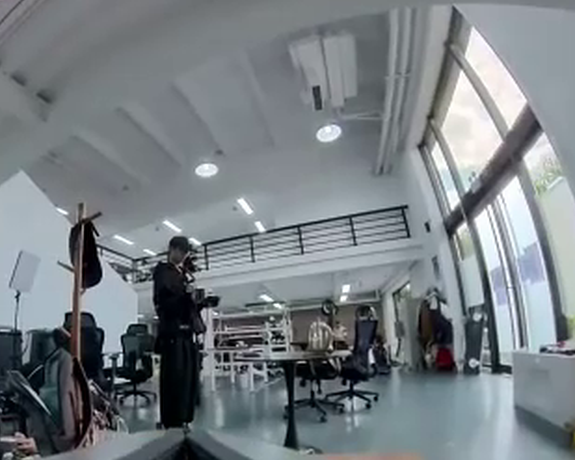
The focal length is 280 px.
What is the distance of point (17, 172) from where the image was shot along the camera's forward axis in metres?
1.687

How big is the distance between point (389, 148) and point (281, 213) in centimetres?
260.1

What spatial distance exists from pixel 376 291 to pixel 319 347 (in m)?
5.014

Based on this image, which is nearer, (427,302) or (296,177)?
(427,302)

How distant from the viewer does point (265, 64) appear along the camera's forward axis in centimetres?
441.8

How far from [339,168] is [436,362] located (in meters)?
4.161

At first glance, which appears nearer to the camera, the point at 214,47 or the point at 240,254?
the point at 214,47

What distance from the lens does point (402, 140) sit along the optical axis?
18.933ft

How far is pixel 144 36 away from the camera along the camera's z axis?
4.617 feet

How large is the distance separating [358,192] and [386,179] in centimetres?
66.3

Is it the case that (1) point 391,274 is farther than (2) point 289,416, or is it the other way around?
(1) point 391,274

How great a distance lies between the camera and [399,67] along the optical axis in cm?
425.5

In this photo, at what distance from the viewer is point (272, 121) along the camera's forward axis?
5.547m

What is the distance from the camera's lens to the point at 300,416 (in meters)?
2.506

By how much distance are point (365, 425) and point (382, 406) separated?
66.3 cm

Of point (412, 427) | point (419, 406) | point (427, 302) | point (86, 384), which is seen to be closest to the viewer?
point (86, 384)

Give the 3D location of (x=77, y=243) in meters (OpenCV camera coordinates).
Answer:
(-0.824, 0.019, 0.914)

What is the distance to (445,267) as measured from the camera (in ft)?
15.950

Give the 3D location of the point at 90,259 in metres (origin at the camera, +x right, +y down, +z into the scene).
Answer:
(-0.803, 0.096, 0.964)

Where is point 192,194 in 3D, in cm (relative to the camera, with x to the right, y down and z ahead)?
(-208.4, -85.9, 619.4)

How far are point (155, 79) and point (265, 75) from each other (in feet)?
11.655

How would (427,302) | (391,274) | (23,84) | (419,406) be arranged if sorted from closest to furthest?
(23,84) < (419,406) < (427,302) < (391,274)

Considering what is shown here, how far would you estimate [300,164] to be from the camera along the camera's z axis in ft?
20.870
